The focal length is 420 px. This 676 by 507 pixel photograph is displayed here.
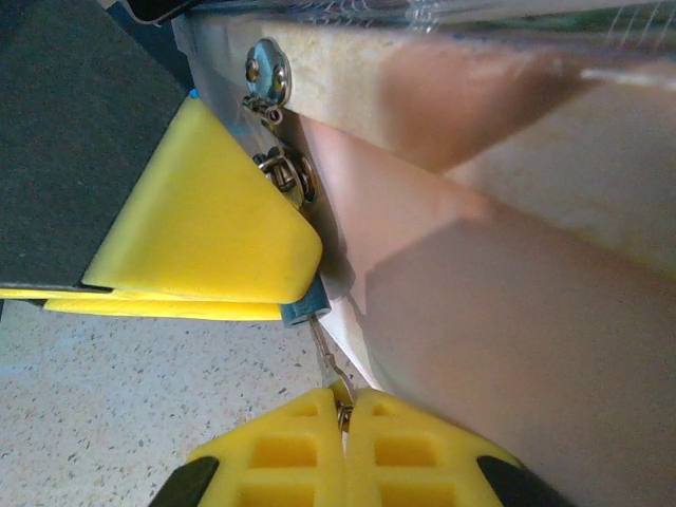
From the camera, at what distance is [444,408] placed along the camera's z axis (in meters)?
0.080

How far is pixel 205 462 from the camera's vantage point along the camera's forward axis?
0.205ft

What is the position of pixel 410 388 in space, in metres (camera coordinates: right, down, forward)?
(0.015, 0.028, 0.090)

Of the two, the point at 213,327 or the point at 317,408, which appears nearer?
the point at 317,408

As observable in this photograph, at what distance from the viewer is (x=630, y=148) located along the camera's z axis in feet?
0.112

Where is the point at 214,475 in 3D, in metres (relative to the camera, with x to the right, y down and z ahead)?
(-0.018, 0.031, 0.059)

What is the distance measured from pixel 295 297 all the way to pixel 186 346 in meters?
0.186

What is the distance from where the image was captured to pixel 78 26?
0.213 feet

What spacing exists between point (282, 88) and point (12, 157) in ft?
0.154

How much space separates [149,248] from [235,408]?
15.8 cm

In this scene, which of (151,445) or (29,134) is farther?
(151,445)

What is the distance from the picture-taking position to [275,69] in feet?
0.263

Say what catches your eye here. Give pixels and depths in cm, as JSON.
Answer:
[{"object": "key", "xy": [327, 359], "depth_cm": 9.3}, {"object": "padlock", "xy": [301, 310], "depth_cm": 8.7}]

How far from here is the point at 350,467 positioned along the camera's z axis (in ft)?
0.202

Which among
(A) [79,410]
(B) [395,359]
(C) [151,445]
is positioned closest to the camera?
(B) [395,359]

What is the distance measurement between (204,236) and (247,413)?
0.152 m

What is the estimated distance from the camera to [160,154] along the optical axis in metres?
0.066

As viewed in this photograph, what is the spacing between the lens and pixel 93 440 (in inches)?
8.89
